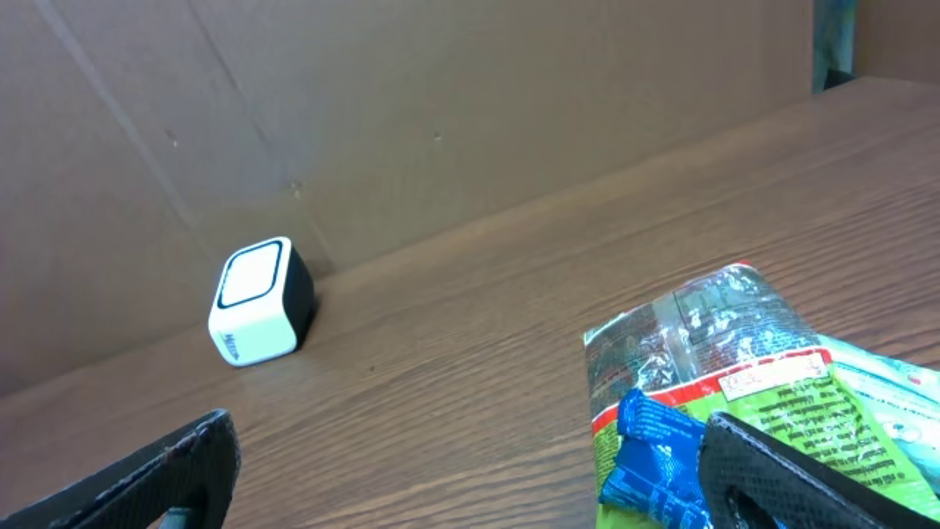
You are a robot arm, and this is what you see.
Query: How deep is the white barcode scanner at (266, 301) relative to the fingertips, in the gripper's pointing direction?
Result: Around 35.4 cm forward.
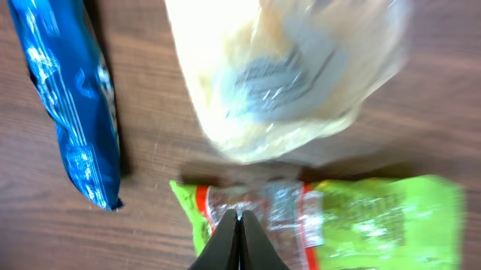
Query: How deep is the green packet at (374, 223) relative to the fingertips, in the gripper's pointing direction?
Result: Around 4.8 cm forward.
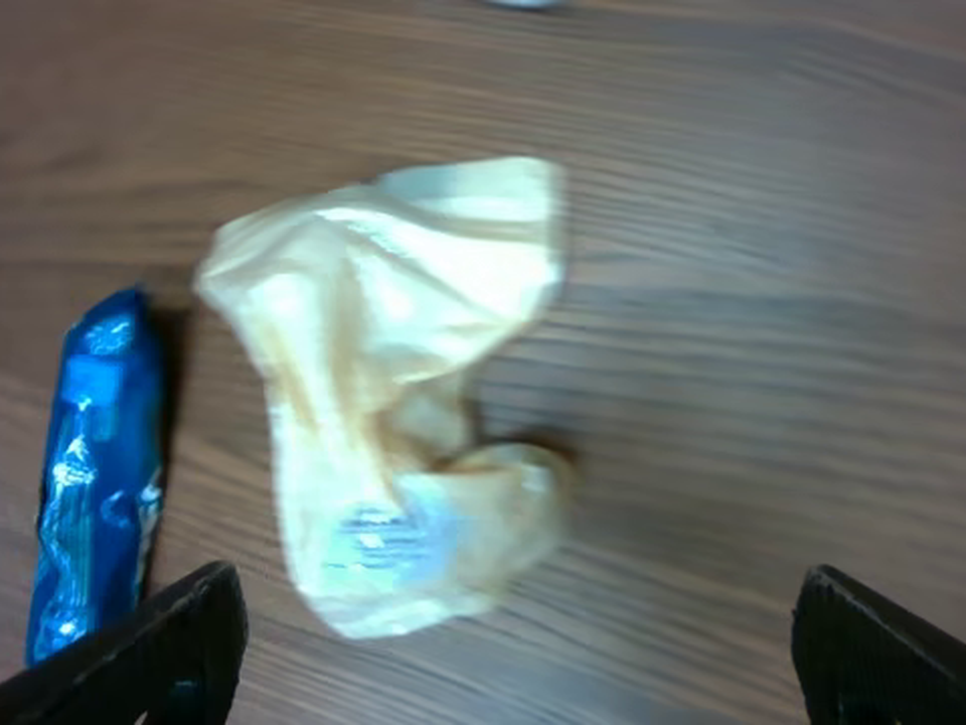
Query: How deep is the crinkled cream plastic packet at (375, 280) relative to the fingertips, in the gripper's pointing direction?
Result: Around 15.7 cm forward.
